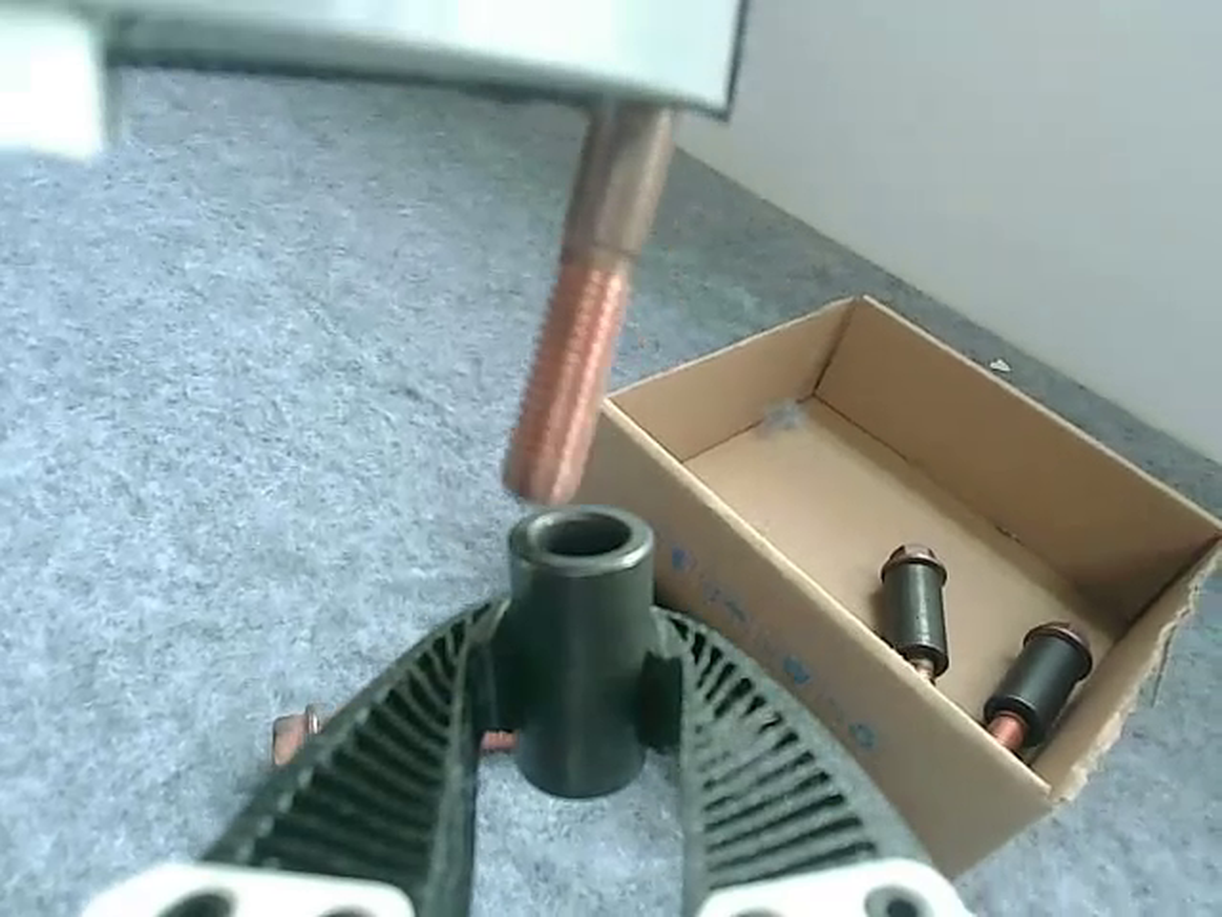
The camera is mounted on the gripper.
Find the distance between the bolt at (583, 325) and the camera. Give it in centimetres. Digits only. 9.1
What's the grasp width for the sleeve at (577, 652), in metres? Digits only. 0.020
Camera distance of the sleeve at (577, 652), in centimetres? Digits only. 10.1
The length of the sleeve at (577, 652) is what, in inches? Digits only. 1.5
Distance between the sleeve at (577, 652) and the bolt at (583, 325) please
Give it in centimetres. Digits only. 3.8
